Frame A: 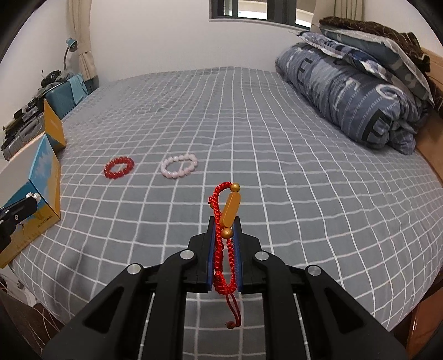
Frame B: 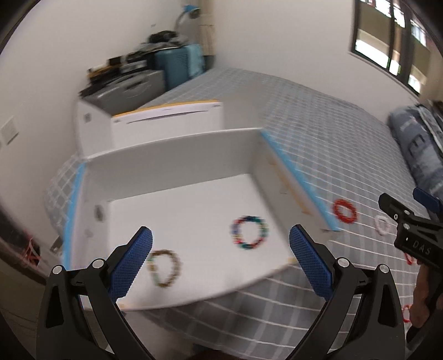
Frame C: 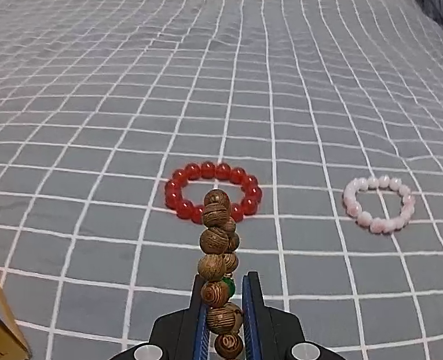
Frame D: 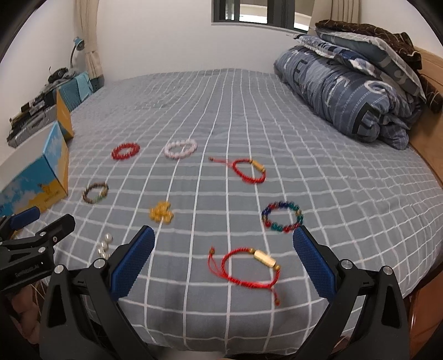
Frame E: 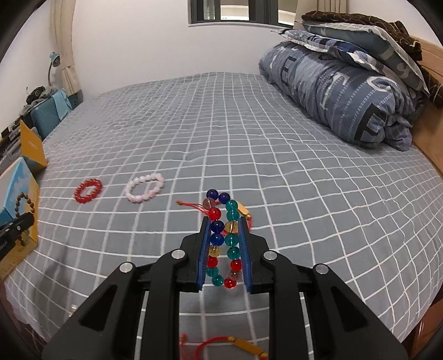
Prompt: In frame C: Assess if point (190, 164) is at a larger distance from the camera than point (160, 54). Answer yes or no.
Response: No

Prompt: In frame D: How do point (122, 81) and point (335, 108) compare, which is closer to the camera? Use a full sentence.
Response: Measured from the camera, the closer of point (122, 81) and point (335, 108) is point (335, 108).

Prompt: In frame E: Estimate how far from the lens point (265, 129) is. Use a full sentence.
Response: Point (265, 129) sits 48.0 cm from the camera.

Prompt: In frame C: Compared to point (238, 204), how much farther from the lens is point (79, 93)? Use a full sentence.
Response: With point (238, 204) set to zero depth, point (79, 93) sits at 15.2 cm.

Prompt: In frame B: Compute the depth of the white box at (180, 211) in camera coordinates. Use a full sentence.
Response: The camera sees the white box at (180, 211) at a depth of 31.6 cm.

